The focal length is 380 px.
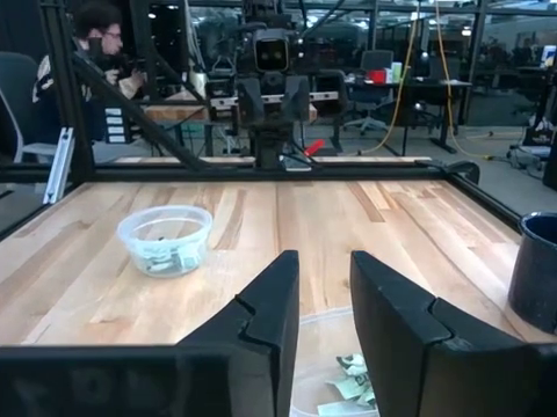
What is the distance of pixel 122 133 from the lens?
1.639m

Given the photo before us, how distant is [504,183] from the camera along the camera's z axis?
10.338 ft

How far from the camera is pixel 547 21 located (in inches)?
144.39

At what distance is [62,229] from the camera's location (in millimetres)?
556

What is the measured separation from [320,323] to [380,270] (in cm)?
28.5

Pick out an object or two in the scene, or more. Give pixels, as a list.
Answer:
- round tub (166, 239)
- person (107, 44)

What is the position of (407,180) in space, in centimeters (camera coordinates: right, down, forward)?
(26.6, -5.8, 76.6)

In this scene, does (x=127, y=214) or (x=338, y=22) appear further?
(x=338, y=22)

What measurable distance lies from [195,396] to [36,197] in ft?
2.564

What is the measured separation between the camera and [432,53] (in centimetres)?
364.7

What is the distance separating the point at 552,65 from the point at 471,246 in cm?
396.2

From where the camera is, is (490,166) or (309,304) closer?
(309,304)

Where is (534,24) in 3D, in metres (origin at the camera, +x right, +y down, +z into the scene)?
(2.618, -1.882, 3.700)

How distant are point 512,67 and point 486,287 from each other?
4.422m

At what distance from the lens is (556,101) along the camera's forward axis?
133.16 inches

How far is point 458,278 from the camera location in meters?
0.428

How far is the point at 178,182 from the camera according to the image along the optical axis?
2.449 feet

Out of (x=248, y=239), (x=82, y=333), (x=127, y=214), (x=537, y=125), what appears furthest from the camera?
(x=537, y=125)
